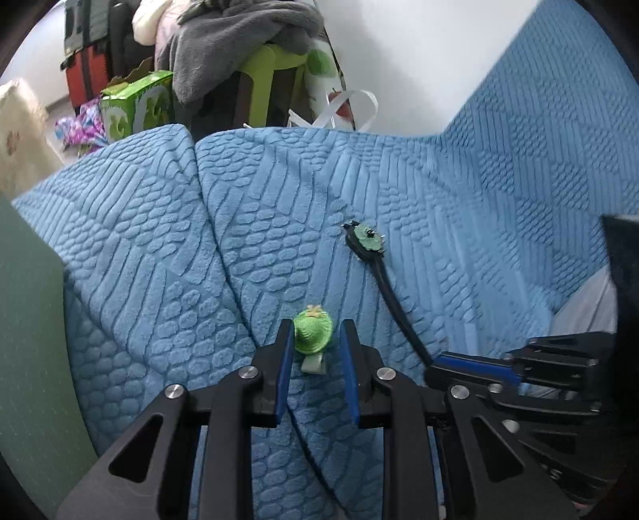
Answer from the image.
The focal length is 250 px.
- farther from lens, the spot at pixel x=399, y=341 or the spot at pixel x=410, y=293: the spot at pixel x=410, y=293
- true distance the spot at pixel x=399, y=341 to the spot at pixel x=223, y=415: 12.0 cm
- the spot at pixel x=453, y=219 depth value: 24.1 cm
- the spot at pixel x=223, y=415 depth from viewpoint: 5.7 cm
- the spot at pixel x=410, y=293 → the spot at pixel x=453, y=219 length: 13.2 cm
